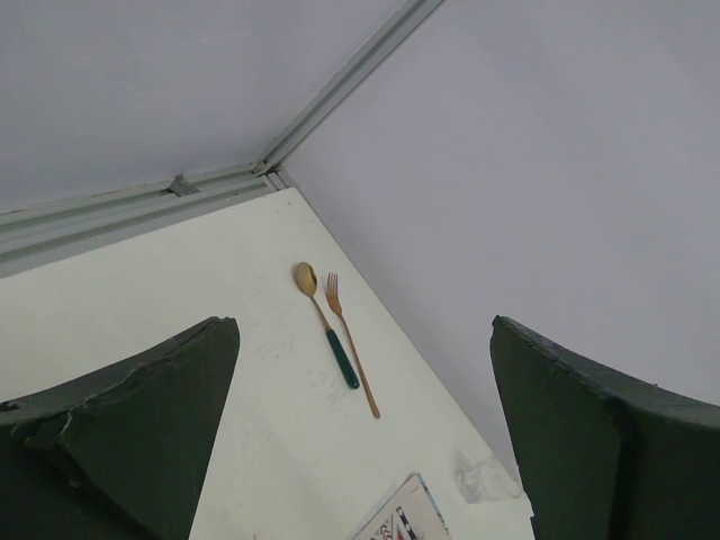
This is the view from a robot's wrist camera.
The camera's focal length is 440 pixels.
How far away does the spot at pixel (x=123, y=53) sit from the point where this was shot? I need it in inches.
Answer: 13.3in
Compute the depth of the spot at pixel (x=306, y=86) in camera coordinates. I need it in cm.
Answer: 62.8cm
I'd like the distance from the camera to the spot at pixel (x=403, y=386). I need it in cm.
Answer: 66.2cm
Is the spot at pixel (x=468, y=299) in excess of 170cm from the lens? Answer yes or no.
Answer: no
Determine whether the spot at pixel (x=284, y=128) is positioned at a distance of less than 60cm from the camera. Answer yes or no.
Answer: no
